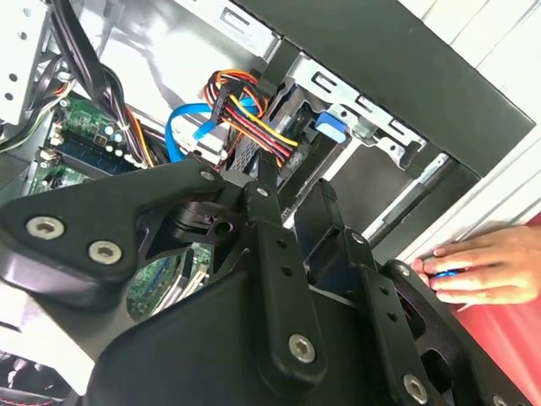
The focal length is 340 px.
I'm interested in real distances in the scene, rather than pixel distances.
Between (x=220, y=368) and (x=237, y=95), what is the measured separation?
147 mm

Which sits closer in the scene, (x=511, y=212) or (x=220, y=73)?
(x=220, y=73)

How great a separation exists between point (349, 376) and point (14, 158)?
38.6cm

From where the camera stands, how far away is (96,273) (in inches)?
2.51

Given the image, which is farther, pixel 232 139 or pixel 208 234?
pixel 232 139

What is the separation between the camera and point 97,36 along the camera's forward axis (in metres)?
0.234

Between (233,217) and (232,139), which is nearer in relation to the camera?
(233,217)

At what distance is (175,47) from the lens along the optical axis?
297 millimetres

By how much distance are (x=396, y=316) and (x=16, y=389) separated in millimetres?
372

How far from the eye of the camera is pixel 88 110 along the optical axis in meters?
0.307

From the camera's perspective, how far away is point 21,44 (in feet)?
0.469

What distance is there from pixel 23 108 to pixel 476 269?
46.2 cm

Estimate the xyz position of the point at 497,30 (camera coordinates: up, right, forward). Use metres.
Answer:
(0.154, 0.206, 0.299)

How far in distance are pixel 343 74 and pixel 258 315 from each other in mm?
116

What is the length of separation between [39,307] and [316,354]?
0.179 feet

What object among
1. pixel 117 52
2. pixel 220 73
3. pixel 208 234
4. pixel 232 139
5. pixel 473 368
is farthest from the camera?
pixel 117 52

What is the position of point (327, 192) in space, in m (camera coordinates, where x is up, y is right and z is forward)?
(0.004, 0.026, 0.151)

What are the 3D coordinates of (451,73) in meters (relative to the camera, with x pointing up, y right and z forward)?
(0.058, 0.083, 0.150)

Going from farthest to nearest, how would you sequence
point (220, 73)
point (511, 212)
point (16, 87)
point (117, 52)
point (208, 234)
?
point (511, 212) > point (117, 52) > point (220, 73) > point (16, 87) > point (208, 234)

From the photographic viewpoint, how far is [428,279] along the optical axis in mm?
439

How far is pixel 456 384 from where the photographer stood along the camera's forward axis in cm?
8.7

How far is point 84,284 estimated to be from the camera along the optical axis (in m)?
0.064

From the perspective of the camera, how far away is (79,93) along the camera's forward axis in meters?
0.304
